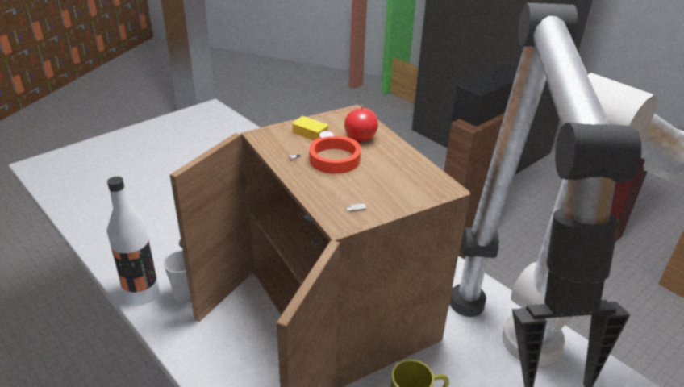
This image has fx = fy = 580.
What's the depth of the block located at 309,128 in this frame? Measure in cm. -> 111.3
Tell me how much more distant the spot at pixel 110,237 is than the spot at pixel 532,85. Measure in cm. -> 29.0
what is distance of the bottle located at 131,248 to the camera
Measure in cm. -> 116.6
